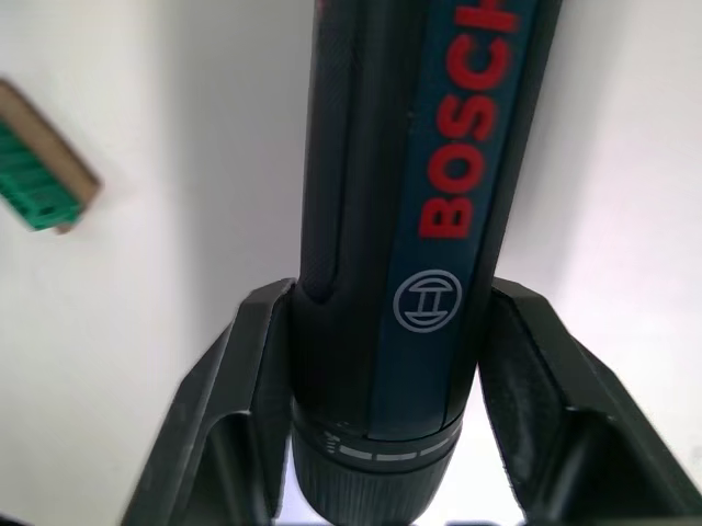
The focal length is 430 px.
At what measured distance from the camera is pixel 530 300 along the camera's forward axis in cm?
7.6

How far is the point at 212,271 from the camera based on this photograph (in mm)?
137

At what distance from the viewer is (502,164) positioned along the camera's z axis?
0.064 meters

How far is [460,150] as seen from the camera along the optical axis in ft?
0.200

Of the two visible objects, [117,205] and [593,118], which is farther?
[117,205]

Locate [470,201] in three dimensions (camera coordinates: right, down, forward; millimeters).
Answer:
(18, -9, 64)

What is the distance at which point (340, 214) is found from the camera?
6.6cm

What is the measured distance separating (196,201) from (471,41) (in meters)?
0.097

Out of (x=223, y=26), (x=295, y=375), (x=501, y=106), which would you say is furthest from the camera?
(x=223, y=26)

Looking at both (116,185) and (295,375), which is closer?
(295,375)

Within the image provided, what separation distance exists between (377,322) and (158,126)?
97 millimetres

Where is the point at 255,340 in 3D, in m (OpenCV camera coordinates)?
(-0.015, 0.013, 0.070)

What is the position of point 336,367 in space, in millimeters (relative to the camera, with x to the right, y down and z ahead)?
(-2, 18, 75)

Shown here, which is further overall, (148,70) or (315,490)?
(148,70)

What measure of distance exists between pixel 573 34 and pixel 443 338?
0.236 feet

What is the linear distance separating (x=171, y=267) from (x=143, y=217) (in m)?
0.018

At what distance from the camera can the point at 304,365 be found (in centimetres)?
8.0

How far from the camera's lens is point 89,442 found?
0.179 m

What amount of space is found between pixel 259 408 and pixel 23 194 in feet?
0.374

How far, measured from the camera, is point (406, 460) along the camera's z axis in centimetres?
8.1

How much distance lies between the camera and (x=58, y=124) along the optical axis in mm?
134

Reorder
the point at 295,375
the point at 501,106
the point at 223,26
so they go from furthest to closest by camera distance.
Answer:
the point at 223,26 > the point at 295,375 > the point at 501,106

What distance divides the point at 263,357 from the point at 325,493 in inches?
1.55
